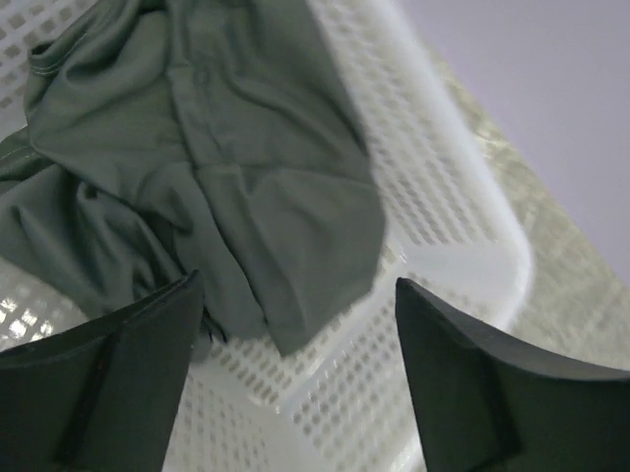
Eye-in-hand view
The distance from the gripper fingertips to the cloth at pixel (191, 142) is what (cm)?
13

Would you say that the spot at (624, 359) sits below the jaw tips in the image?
yes

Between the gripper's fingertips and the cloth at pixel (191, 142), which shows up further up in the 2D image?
the cloth at pixel (191, 142)

